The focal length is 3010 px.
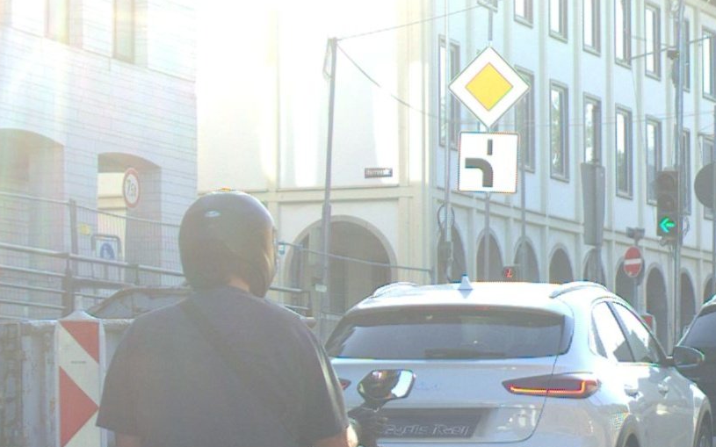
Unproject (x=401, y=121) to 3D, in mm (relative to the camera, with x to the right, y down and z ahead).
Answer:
(873, -2016, 59815)

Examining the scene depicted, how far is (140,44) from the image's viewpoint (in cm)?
4520

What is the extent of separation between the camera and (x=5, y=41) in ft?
134

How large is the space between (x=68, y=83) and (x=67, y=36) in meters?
0.68

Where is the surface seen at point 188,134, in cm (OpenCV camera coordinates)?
(-263, -136, 4677)

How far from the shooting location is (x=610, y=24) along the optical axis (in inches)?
2756

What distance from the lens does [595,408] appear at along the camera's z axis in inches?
579

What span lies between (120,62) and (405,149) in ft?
52.4

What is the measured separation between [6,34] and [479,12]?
852 inches

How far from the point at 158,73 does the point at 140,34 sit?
81cm

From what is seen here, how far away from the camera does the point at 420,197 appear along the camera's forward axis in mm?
59584

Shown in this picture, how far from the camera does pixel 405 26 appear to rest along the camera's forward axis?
59952mm

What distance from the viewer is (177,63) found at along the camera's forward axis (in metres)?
46.5

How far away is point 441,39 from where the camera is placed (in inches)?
2345

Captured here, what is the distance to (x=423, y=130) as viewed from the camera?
59.7 metres

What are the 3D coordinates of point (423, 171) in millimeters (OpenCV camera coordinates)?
(1296, -1009, 59523)
